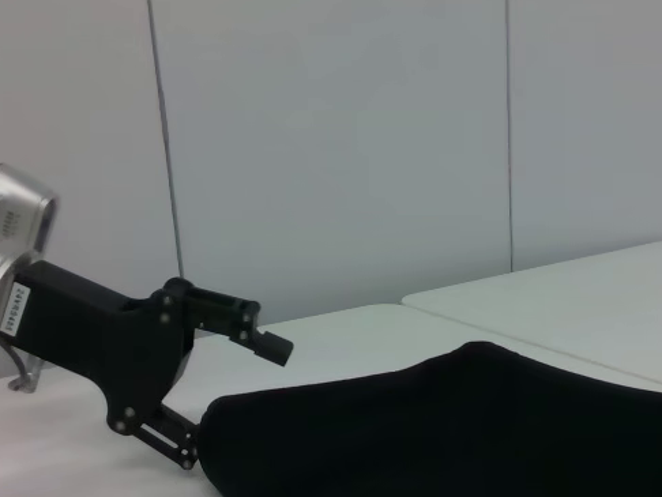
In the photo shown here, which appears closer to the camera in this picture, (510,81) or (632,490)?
(632,490)

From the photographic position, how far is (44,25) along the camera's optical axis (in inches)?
28.01

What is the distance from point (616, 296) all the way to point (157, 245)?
0.44 m

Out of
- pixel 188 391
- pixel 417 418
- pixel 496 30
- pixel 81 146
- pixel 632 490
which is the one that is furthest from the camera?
pixel 496 30

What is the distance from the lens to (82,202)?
0.74m

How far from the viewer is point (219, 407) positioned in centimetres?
52.2

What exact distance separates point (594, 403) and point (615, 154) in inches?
22.97

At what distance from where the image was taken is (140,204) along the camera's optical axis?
2.522 ft

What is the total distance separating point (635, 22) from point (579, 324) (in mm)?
473

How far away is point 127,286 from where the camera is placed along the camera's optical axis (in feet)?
2.54

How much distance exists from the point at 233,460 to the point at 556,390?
21.5cm

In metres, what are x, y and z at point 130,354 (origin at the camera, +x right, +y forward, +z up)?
(-0.107, 0.444, -0.057)

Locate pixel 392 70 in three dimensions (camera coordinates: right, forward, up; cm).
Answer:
(6.5, 86.6, 18.7)

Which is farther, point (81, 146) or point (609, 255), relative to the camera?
point (609, 255)

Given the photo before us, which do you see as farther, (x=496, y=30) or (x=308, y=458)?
(x=496, y=30)

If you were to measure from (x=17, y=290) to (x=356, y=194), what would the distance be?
471 mm

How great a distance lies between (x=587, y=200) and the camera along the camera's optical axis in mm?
1009

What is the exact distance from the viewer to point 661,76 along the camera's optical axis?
1028mm

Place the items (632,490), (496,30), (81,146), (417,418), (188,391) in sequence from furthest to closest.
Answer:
(496,30), (81,146), (188,391), (417,418), (632,490)

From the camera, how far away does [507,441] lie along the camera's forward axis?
46.0 cm

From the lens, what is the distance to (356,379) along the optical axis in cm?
57.4

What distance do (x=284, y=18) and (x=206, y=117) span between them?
0.12 metres

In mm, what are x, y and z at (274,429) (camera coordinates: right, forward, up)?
(-34, 493, -108)
